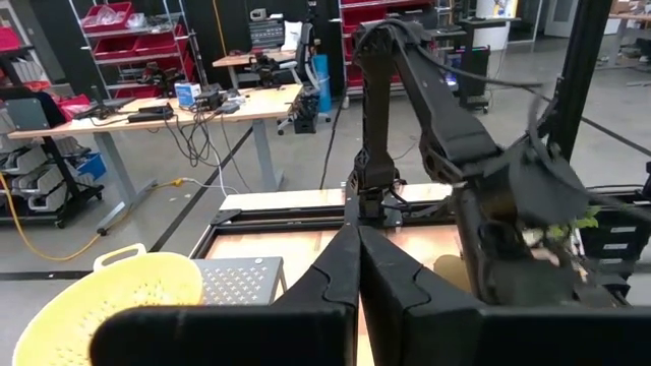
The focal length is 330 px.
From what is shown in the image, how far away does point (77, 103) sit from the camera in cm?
220.8

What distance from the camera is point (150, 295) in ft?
1.192

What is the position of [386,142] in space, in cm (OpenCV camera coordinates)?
(11.0, -8.2, 62.7)

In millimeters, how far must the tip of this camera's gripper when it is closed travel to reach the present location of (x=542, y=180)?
240

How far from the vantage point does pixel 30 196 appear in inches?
92.12

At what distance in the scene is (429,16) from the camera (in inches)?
149.47

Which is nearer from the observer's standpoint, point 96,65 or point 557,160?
point 557,160

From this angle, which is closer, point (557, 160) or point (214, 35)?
point (557, 160)

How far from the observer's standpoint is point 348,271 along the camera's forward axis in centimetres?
7.3

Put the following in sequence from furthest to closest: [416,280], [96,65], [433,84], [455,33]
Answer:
1. [96,65]
2. [455,33]
3. [433,84]
4. [416,280]

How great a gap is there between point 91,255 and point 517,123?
385.9 cm

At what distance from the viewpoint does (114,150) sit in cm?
251.7

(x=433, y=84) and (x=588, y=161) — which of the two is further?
(x=588, y=161)

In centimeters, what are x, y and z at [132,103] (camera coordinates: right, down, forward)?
(-140.7, -59.6, 235.2)

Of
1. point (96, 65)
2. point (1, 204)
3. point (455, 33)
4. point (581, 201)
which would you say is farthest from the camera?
point (96, 65)

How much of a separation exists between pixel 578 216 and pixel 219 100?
210.1cm

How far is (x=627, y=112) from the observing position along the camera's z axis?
131.85 inches

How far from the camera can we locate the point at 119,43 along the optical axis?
415.1cm

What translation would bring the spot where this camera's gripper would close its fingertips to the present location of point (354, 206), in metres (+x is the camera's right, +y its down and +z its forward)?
(0.051, 0.030, 0.660)

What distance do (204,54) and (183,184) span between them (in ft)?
7.811

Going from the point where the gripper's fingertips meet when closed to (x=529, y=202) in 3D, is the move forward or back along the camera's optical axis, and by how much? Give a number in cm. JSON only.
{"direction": "forward", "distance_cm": 16.4}

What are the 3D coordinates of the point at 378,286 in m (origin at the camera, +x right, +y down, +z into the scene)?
(0.012, 0.023, 0.077)

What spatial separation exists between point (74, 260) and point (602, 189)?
2.704 m

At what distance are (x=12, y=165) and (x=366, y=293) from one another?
3009mm

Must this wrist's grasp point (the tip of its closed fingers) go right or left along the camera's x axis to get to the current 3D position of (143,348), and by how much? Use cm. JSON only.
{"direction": "left", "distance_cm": 3.0}

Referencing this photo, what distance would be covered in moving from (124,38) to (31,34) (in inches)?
53.07

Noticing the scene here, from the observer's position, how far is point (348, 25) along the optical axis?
13.476ft
